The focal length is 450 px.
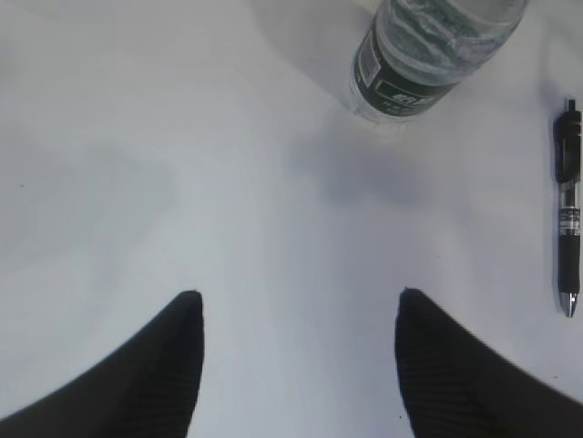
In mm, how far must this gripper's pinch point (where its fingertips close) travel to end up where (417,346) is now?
32

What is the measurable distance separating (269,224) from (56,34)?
7.02 inches

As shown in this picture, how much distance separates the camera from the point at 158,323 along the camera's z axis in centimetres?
9.8

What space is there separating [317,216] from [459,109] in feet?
0.39

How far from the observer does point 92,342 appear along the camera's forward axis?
26.8 cm

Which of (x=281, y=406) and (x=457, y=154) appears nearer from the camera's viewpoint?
(x=281, y=406)

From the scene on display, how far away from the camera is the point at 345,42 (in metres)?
0.29

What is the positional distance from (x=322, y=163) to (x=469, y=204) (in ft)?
0.32

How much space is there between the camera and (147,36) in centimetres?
28.6

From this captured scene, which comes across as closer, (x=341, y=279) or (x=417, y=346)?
(x=417, y=346)

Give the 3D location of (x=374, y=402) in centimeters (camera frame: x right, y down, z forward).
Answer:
(5.1, 12.1, 27.6)

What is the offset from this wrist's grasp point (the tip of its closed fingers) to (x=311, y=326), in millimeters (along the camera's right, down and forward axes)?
(10, 44, 157)

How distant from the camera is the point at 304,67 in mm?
291

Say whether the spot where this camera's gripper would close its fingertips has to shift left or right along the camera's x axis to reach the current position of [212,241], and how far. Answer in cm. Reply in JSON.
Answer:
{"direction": "left", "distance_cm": 5.1}

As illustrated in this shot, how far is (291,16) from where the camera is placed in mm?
293

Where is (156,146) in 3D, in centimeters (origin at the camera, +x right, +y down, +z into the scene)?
(-8.4, -3.6, 28.0)

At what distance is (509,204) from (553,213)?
0.03m

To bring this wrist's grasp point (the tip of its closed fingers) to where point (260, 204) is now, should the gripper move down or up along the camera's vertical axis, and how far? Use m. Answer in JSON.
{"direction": "up", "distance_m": 0.031}

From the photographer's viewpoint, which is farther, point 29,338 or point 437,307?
point 29,338

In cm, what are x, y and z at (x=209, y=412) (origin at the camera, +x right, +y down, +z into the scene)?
(-4.9, 12.4, 26.9)

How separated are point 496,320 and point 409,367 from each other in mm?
206

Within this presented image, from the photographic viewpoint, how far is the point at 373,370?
277 millimetres

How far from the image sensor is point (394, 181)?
0.29 meters

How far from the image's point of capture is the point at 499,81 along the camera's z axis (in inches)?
11.76
